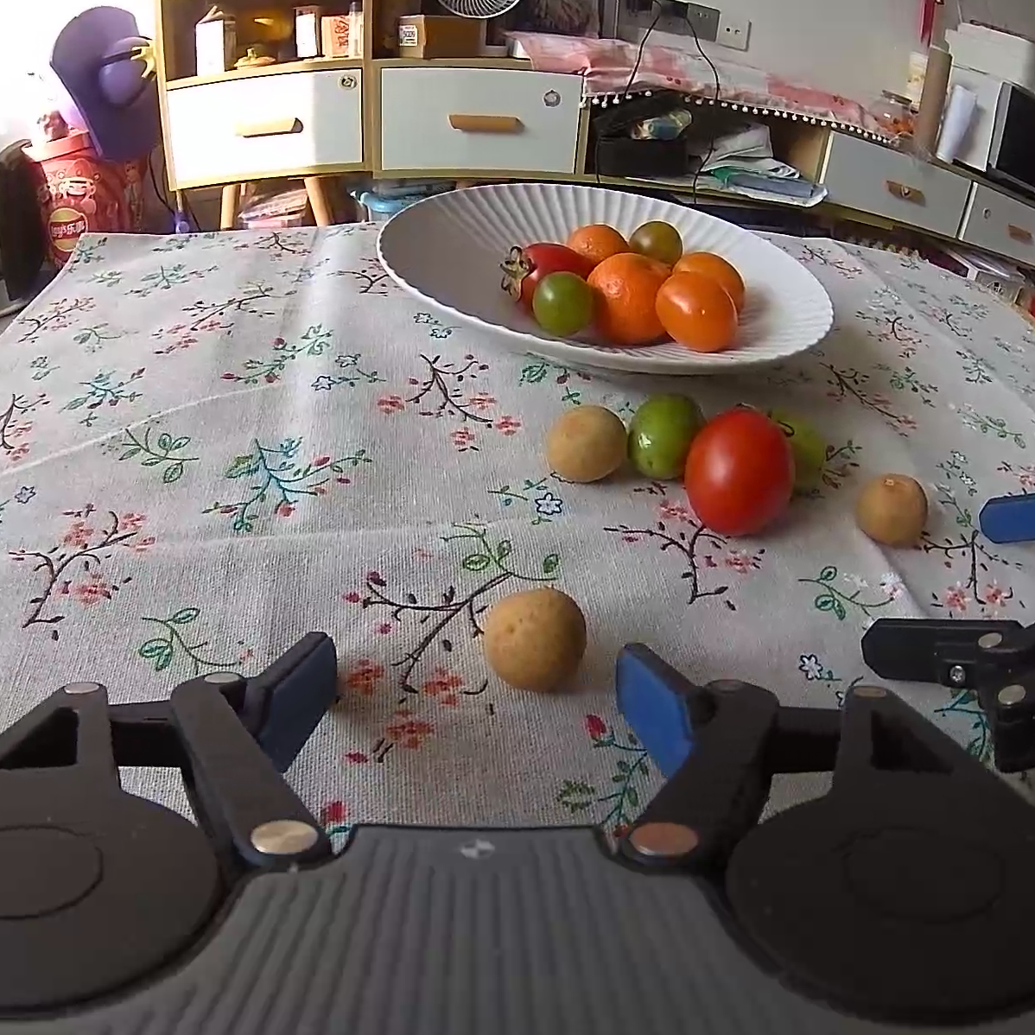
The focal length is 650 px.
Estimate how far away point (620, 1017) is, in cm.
3.7
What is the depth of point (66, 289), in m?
0.338
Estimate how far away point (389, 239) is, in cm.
27.3
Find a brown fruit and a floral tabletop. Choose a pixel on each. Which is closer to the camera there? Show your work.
Brown fruit: at (533, 640), depth ≈ 14.6 cm
Floral tabletop: at (149, 466), depth ≈ 21.6 cm
Compare the depths: 14.6 < 21.6
Answer: brown fruit
